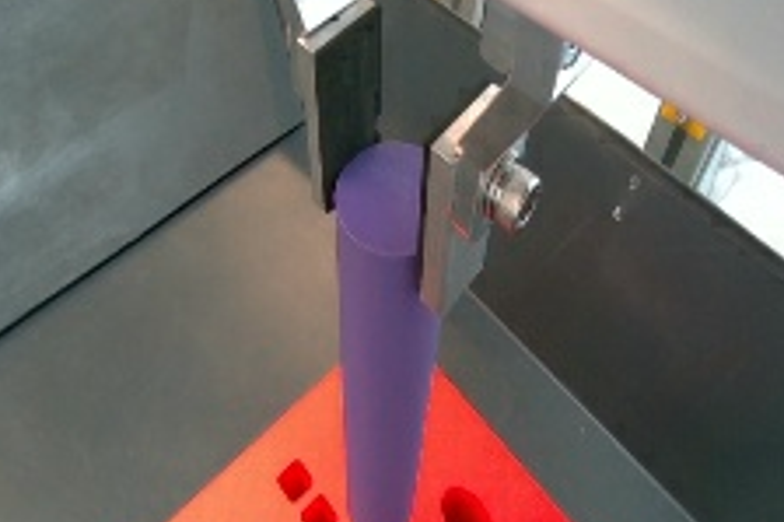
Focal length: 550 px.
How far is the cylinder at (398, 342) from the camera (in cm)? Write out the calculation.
Actual size ≈ 3.0 cm
Edges: (340, 345), (434, 341)
Size in the image = √((434 − 340)² + (345 − 341)²) = 94 px
Depth = focal length × actual size ÷ size in the image = 550 × 3.0 ÷ 94 = 17.6 cm
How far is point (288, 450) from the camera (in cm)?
36.3
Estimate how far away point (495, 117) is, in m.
0.12
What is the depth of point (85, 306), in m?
0.48
